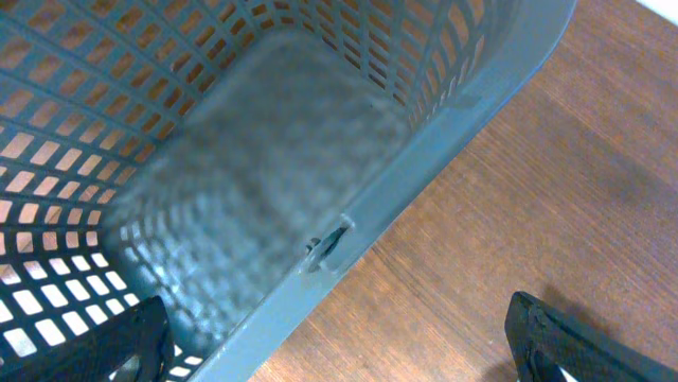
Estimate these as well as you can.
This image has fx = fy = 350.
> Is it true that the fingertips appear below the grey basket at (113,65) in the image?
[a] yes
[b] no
a
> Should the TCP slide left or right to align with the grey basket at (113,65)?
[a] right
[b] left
b
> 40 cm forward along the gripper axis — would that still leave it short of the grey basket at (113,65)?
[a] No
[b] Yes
a
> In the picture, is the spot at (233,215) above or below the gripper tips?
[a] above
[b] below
a
